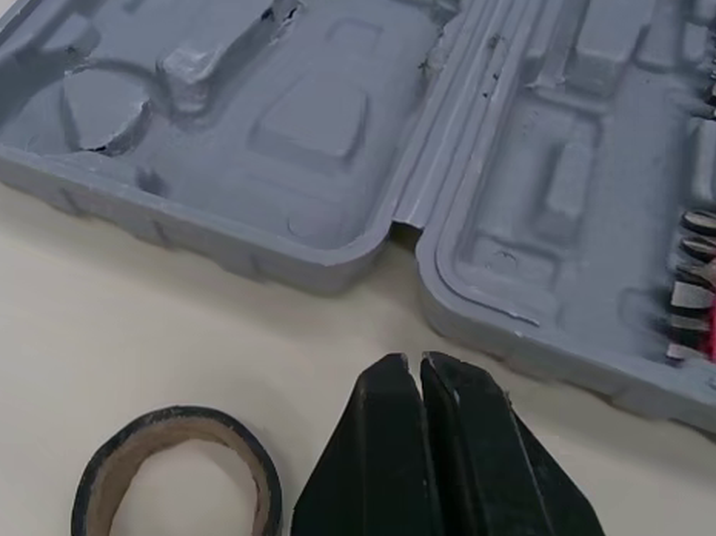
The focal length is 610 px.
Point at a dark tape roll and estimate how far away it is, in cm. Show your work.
Pixel: (154, 432)
Edge pixels: (73, 518), (281, 518)
Size in pixels = 281 - 73 = 208 px
Real size ≈ 4.1 cm
Distance from the camera = focal length · real size / size in pixels = 610 · 4.1 / 208 = 12.0 cm
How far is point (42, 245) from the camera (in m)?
0.15
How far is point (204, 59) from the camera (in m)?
0.17
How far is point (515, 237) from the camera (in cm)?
15.0
